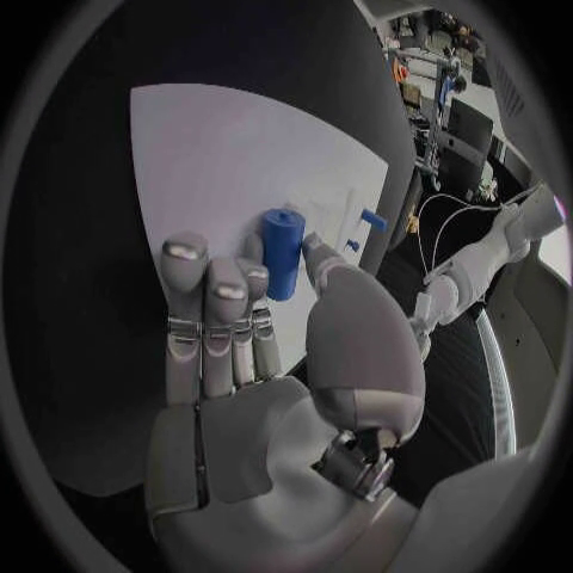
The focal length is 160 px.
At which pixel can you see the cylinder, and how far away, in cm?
(282,251), 12.2 cm

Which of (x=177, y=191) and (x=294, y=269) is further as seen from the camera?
(x=294, y=269)

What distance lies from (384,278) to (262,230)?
203.6cm

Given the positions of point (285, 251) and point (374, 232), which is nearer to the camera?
point (285, 251)

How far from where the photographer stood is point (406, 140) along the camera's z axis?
27.9 centimetres

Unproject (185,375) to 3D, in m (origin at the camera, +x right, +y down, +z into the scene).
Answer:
(-0.051, 0.038, 0.072)

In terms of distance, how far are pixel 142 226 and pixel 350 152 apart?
0.697ft

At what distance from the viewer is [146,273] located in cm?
8.4

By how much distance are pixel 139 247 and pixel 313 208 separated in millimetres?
156

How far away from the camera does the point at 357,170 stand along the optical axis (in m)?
0.183

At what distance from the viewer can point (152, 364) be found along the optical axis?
114mm

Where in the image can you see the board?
(203, 156)

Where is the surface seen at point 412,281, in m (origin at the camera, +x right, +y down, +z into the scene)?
(1.836, -0.051, 1.812)

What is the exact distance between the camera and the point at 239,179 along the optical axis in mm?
98

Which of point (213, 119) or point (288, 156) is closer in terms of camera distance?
point (213, 119)

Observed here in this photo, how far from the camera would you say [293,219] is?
0.394 feet

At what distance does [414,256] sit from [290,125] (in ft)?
9.623

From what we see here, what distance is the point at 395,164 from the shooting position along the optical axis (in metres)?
0.285

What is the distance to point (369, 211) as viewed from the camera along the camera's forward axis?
226 mm
